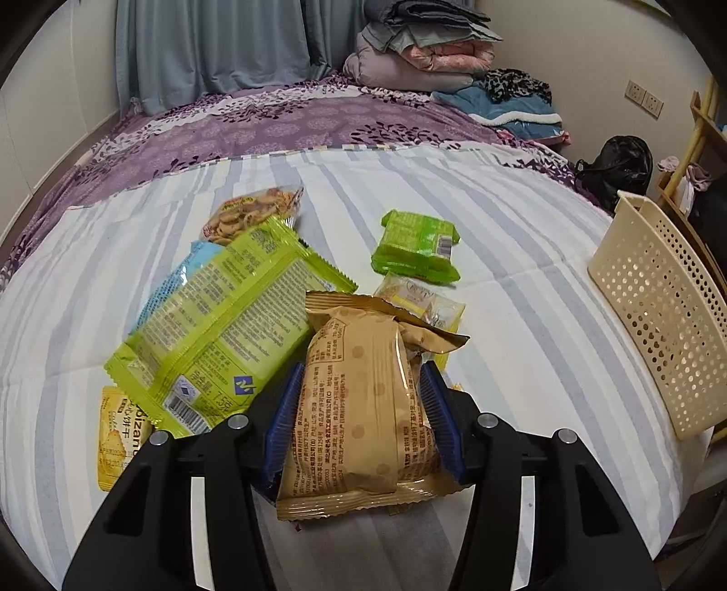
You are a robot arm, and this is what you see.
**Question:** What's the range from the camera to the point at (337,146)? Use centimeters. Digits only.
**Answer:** 56.2

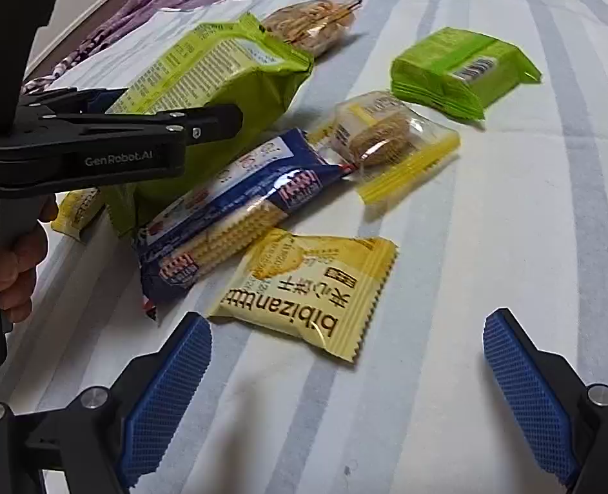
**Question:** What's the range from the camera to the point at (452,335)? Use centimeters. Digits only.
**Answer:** 13.5

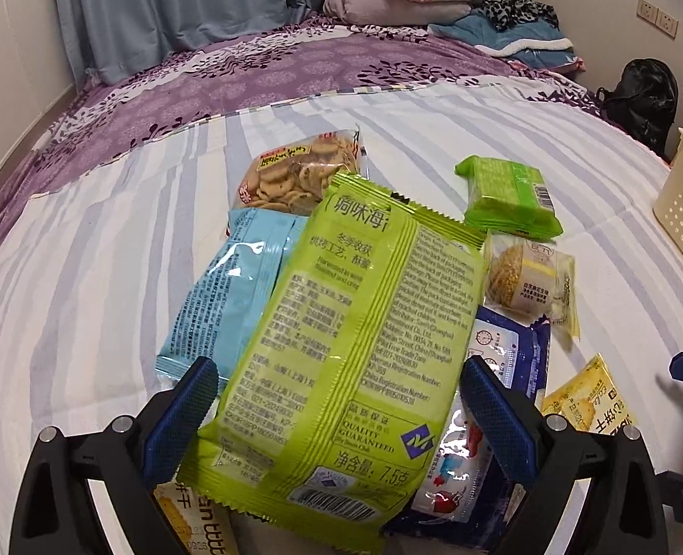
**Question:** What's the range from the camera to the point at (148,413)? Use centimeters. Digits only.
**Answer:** 7.0

